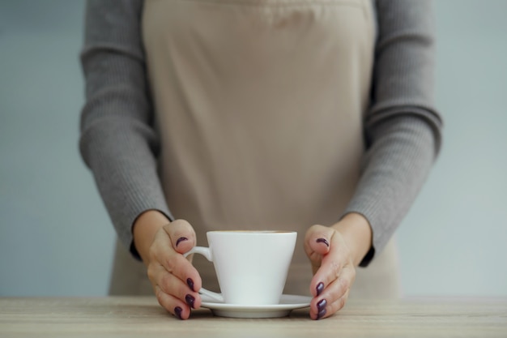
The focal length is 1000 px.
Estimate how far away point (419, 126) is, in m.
1.558
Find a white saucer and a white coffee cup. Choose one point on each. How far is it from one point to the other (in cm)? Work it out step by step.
White saucer: pixel (257, 309), depth ≈ 104.0 cm
White coffee cup: pixel (249, 265), depth ≈ 108.7 cm
Offset in the image plane ≈ 4.2 cm
Depth offset = 108.7 - 104.0 = 4.7 cm
Distance = sqrt(offset in the image plane^2 + depth offset^2) = sqrt(4.2^2 + 4.7^2) = 6.3 cm
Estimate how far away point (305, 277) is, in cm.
155.0
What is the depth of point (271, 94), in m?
1.628
